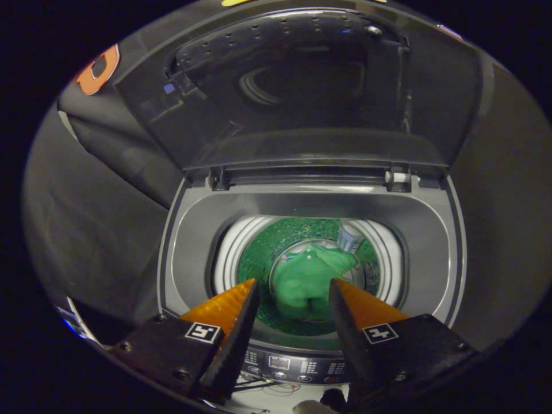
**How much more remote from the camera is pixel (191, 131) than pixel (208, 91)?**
0.062 metres.

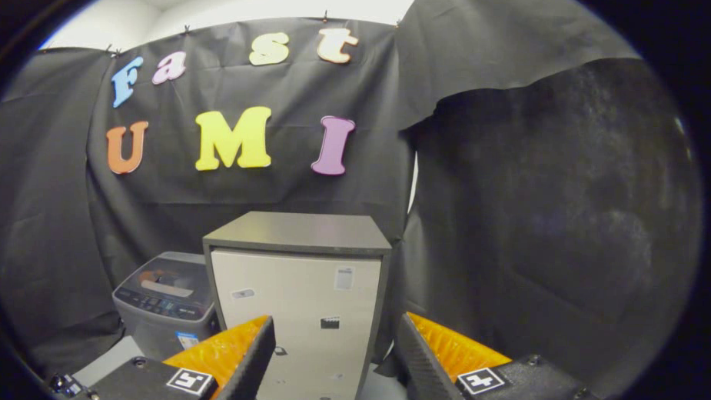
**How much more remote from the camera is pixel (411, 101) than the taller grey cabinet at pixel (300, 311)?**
0.469 metres.

